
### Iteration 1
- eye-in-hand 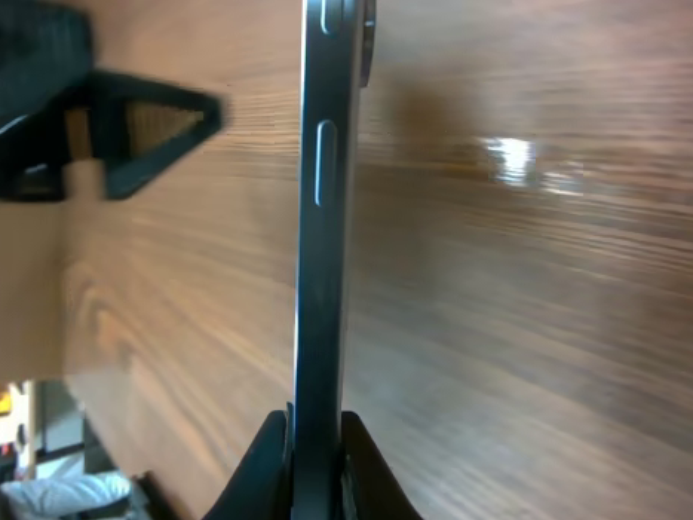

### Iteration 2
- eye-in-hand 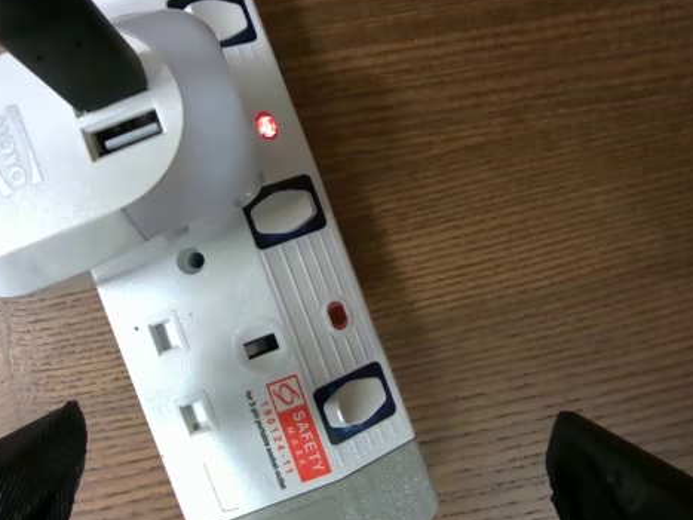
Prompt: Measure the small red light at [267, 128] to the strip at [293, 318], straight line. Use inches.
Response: 1.9 inches

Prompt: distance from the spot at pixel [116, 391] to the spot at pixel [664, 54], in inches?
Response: 7.9 inches

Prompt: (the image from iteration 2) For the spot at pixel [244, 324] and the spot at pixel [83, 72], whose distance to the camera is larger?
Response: the spot at pixel [244, 324]

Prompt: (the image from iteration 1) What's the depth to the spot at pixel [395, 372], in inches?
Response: 9.5 inches

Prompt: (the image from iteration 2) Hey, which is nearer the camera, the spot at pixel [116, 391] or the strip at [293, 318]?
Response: the strip at [293, 318]

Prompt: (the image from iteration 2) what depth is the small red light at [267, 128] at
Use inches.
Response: 4.8 inches

